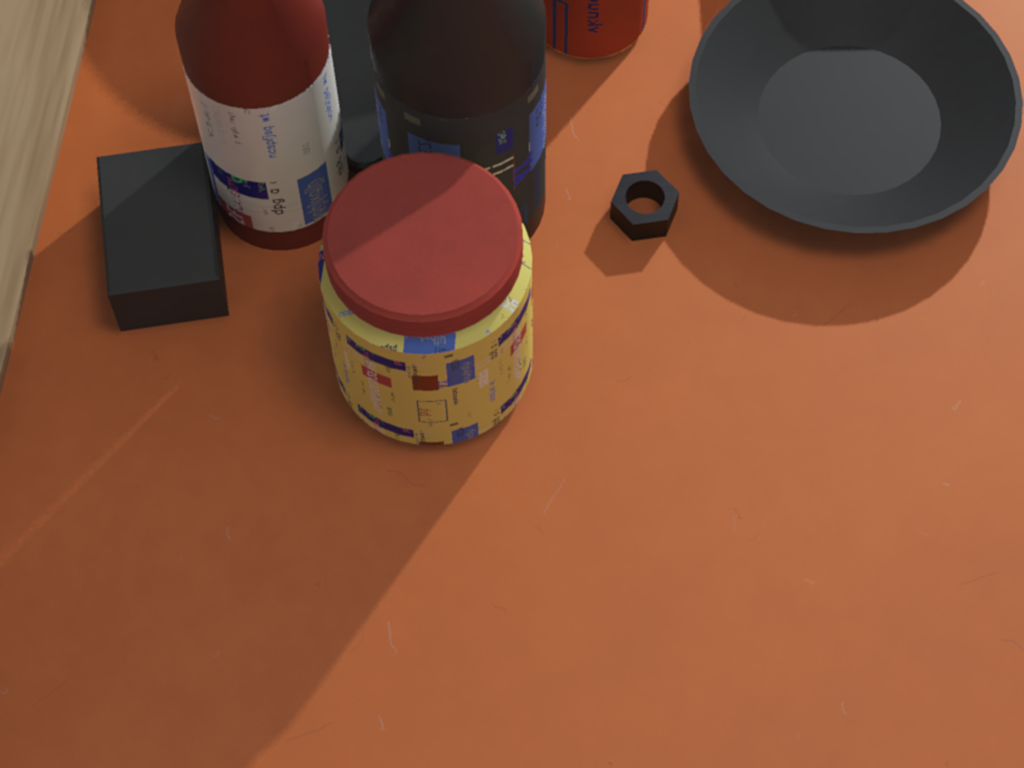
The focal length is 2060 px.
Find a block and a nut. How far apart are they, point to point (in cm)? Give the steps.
Block: pixel (161, 237), depth ≈ 84.7 cm
Nut: pixel (649, 190), depth ≈ 88.5 cm
Offset in the image plane ≈ 20.4 cm
Depth offset = 88.5 - 84.7 = 3.8 cm
Straight-line distance = √(offset in the image plane² + depth offset²) = √(20.4² + 3.8²) = 20.8 cm
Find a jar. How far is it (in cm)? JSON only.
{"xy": [428, 297], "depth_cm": 75.1}
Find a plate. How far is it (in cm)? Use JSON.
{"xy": [856, 108], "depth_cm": 90.7}
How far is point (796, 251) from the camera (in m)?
0.877
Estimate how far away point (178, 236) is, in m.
0.847
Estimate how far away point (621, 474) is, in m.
0.829
